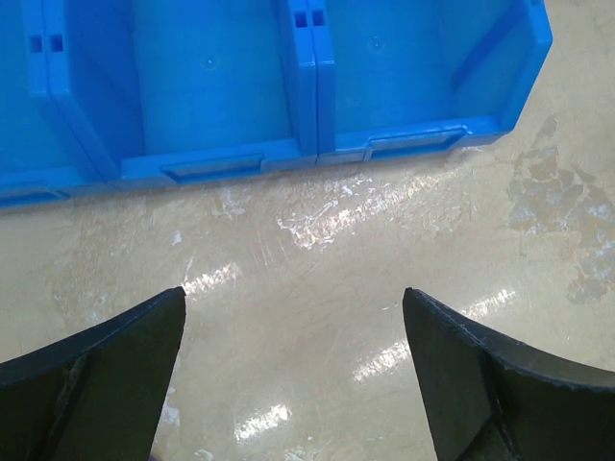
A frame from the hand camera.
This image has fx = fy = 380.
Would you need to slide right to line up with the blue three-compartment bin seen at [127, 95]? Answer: No
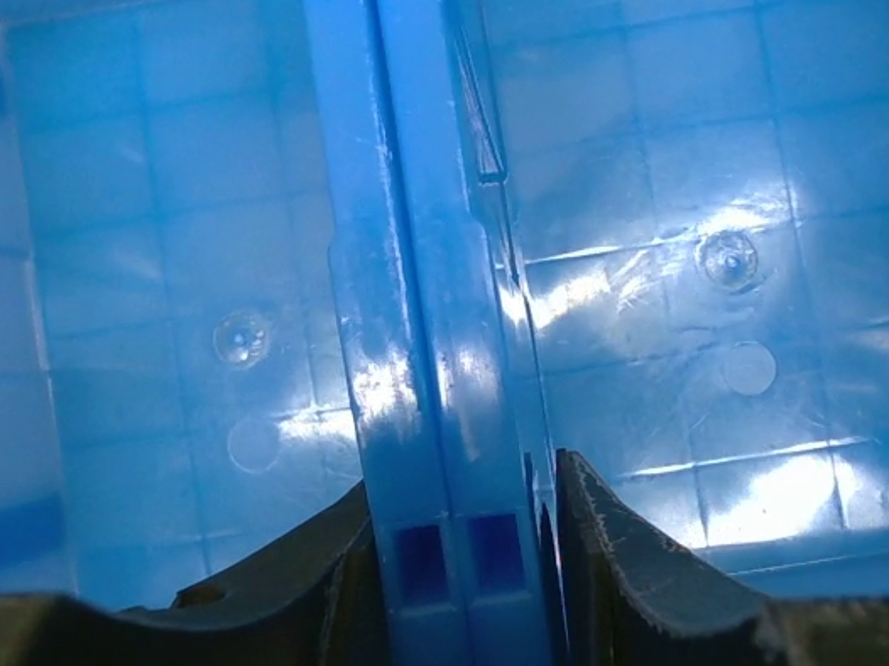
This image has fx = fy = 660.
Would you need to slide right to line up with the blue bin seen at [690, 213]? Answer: Yes
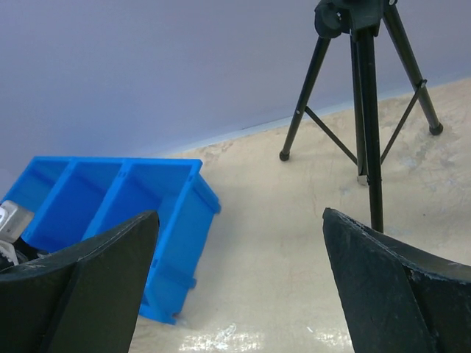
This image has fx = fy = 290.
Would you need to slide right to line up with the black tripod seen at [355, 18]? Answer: Yes
